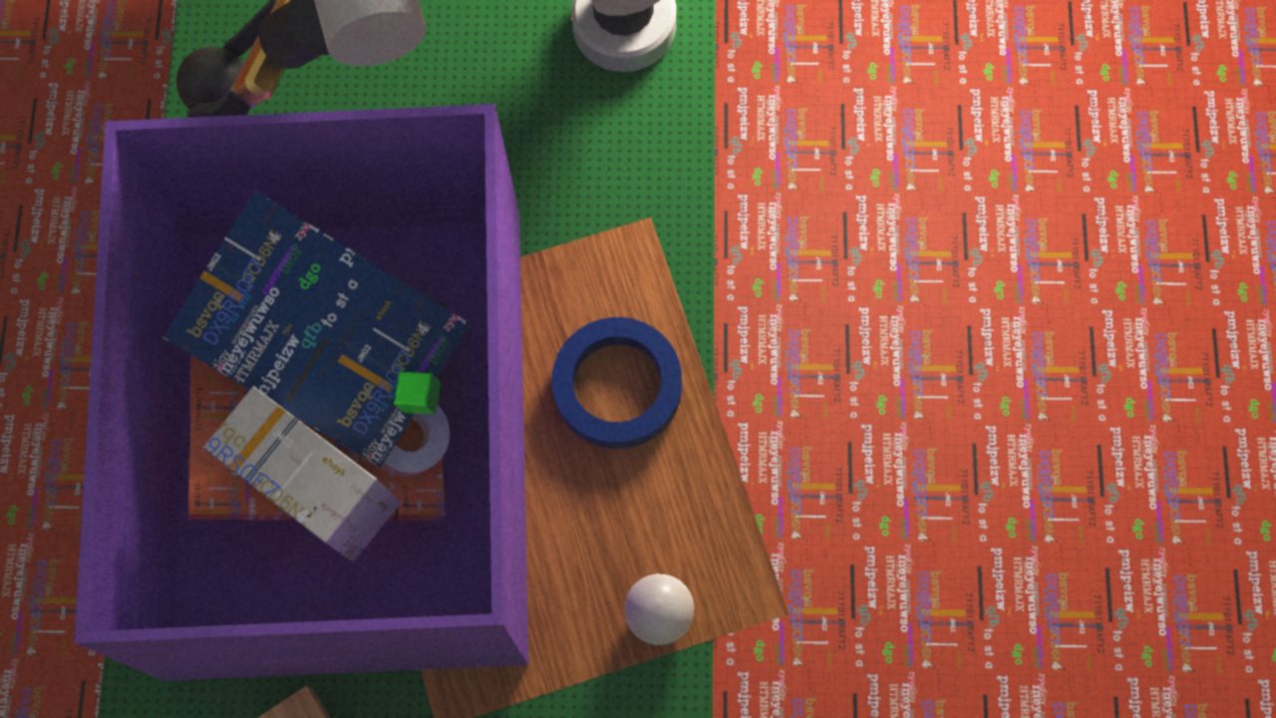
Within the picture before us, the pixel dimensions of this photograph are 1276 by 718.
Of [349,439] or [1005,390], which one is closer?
[349,439]

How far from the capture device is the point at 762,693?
206.0 cm

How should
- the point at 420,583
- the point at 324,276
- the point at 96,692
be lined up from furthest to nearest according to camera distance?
1. the point at 96,692
2. the point at 420,583
3. the point at 324,276

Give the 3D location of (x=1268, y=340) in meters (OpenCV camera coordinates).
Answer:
(0.808, -0.024, 2.181)

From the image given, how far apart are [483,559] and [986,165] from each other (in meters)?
1.11

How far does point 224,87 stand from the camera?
1426 millimetres

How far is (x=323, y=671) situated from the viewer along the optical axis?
1.38 m

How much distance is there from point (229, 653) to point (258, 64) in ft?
1.49

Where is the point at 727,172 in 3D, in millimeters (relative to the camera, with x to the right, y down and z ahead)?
(119, -249, 2267)

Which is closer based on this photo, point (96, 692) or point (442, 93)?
point (442, 93)

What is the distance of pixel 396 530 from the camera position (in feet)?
4.69

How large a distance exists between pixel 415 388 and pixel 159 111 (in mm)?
1175

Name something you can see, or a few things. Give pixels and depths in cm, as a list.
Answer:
- ball [206, 75]: 142.1 cm
- book [314, 327]: 131.5 cm

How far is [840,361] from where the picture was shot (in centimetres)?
218.4

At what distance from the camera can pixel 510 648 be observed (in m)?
1.30

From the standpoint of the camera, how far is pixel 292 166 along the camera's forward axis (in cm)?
138.2

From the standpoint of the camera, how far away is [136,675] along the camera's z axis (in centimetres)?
140.1

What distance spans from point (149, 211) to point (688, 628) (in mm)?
554
